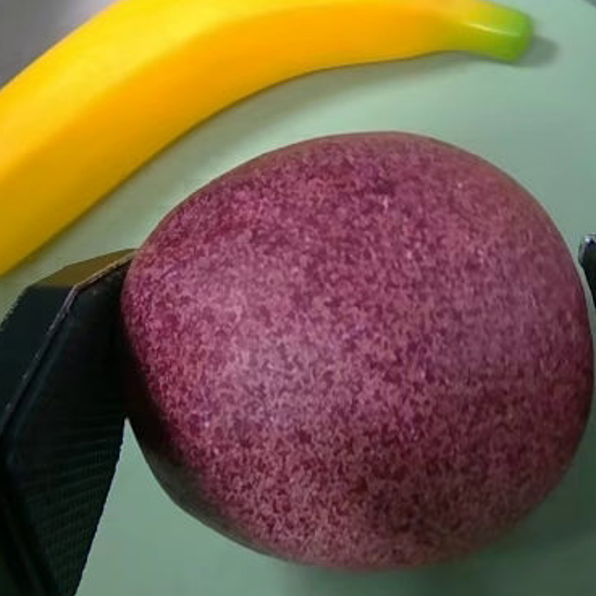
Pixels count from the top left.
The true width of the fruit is 56 mm.
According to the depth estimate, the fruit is 66 mm from the camera.
